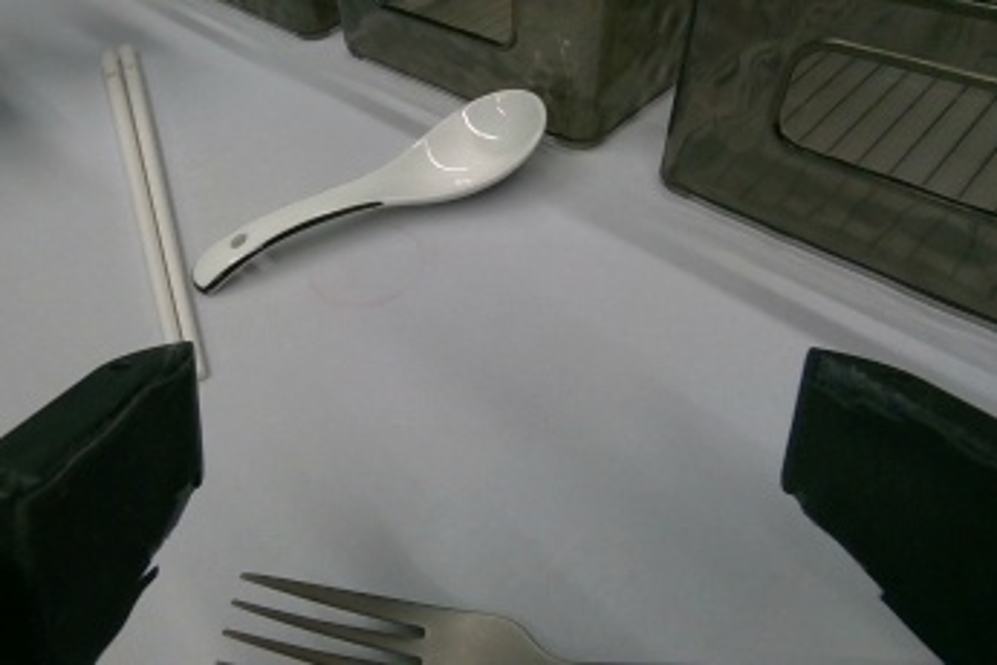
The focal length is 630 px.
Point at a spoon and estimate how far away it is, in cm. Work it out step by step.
Pixel: (472, 151)
Edges: (197, 285), (546, 111)
Size in the image = sqrt((546 - 197)^2 + (285 - 111)^2) = 390 px
Real size: about 13.4 cm
Distance from the camera = focal length * real size / size in the image = 630 * 13.4 / 390 = 21.6 cm
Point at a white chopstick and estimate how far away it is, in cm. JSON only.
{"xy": [122, 70], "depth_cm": 33.5}
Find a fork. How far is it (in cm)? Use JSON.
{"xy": [437, 634], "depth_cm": 13.1}
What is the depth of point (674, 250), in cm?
19.9
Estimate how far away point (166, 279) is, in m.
0.218
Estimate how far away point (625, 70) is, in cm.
22.7
